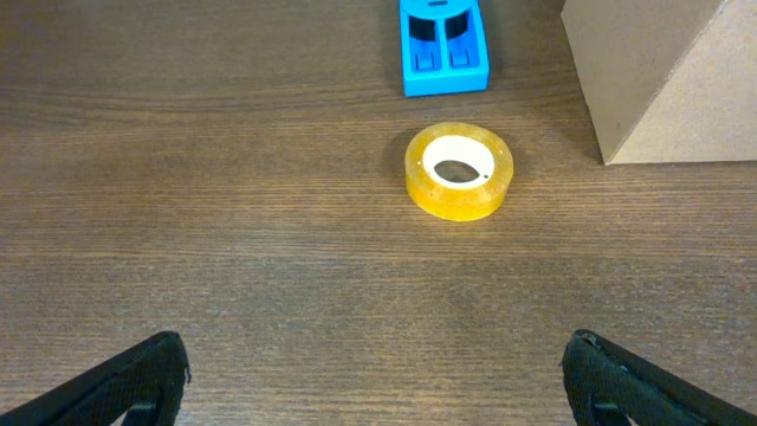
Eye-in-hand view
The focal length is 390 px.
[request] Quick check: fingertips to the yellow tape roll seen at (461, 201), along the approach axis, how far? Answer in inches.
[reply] ~4 inches.
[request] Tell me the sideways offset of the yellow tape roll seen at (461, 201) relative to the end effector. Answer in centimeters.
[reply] 4 centimeters right.
